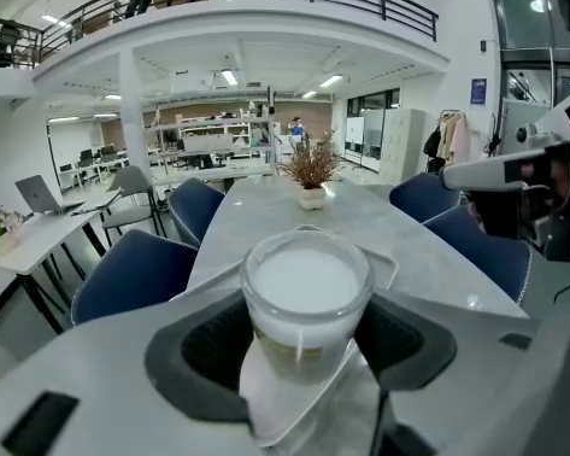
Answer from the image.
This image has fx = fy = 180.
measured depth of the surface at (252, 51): 8.2 feet
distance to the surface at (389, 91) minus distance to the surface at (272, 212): 10.0 feet
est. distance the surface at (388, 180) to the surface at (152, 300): 15.4 feet
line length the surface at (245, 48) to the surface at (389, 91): 13.0 feet
